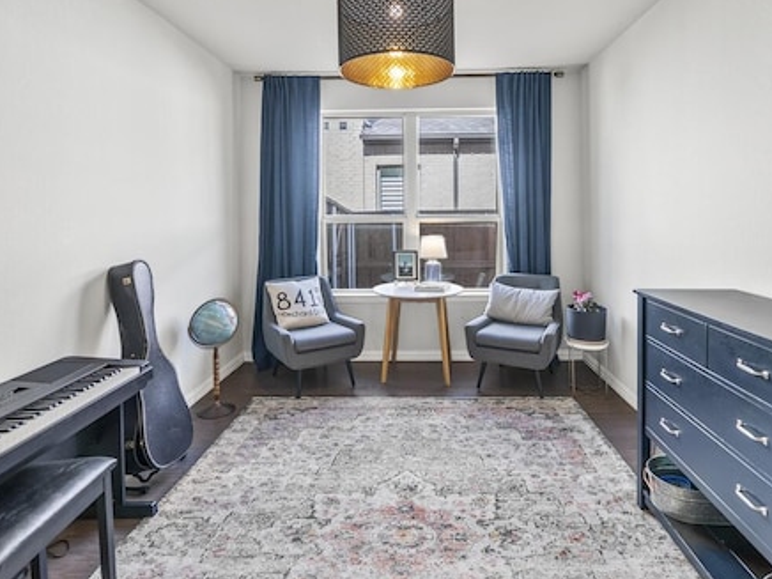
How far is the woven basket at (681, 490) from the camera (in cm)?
206.1
